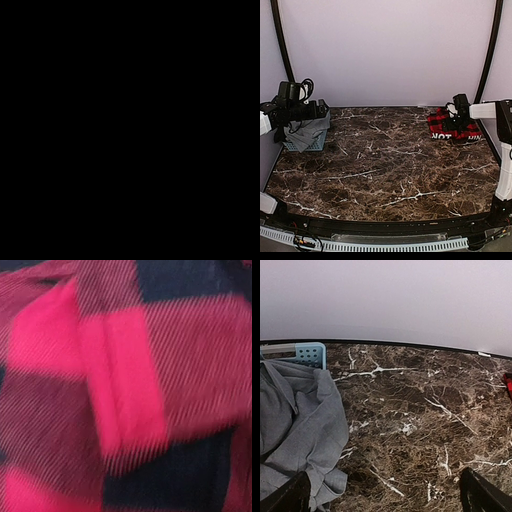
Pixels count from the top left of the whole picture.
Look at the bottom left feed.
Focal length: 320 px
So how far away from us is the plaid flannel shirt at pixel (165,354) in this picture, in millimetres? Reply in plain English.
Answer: The range from the camera to the plaid flannel shirt at pixel (165,354) is 82 millimetres.
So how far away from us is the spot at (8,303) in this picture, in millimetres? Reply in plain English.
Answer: The range from the camera to the spot at (8,303) is 105 millimetres.
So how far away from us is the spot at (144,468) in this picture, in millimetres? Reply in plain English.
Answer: The range from the camera to the spot at (144,468) is 85 millimetres.
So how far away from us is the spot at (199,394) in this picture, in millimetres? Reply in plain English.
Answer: The range from the camera to the spot at (199,394) is 81 millimetres.
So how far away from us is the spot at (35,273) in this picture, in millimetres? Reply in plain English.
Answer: The range from the camera to the spot at (35,273) is 110 millimetres.
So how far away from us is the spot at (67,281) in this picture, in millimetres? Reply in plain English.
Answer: The range from the camera to the spot at (67,281) is 100 millimetres.
